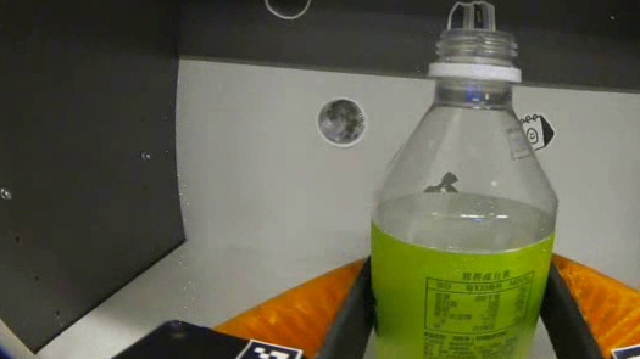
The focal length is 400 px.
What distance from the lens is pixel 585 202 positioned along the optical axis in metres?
0.312

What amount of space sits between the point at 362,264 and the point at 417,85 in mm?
198

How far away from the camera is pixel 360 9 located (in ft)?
0.935

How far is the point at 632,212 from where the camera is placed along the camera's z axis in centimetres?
30.9

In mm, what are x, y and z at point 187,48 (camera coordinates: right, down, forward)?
(-126, -118, 320)

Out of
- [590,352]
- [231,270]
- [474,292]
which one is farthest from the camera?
[231,270]

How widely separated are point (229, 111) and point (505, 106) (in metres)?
0.261

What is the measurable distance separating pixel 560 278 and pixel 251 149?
0.890 ft

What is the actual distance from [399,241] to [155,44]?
0.871ft

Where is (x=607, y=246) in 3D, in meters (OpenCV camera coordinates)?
(0.281, 0.097, 0.326)

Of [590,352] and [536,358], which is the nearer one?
[590,352]

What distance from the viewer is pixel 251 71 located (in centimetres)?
31.6

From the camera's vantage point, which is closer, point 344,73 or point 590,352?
point 590,352

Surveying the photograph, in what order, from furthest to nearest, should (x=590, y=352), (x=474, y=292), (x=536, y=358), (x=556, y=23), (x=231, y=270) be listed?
(x=231, y=270) → (x=556, y=23) → (x=536, y=358) → (x=474, y=292) → (x=590, y=352)

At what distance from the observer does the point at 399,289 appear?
119mm

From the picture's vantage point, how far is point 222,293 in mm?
313

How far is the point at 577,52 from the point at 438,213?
272 millimetres

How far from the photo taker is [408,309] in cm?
11.8

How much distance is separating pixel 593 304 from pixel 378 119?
24.2 cm

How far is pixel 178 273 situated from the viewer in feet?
1.096

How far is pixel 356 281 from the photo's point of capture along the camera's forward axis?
13.9 centimetres

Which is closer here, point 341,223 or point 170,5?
point 170,5

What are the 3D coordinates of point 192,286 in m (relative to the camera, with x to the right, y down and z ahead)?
(-0.117, 0.107, 0.317)
